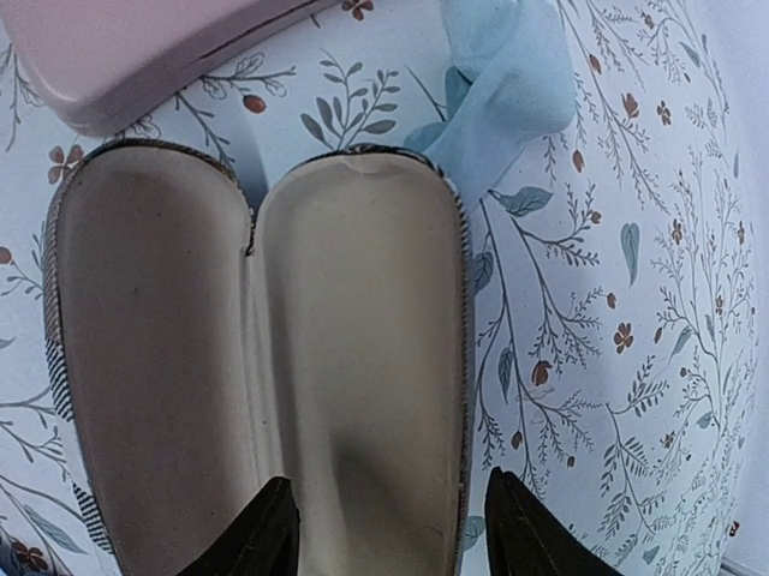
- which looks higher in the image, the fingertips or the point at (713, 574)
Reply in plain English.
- The fingertips are higher in the image.
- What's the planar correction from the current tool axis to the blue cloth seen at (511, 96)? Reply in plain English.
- Shift 1.5 inches right and 3.6 inches up.
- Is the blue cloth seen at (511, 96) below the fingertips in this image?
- No.
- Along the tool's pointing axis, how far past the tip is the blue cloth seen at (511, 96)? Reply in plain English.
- 2.7 inches more.
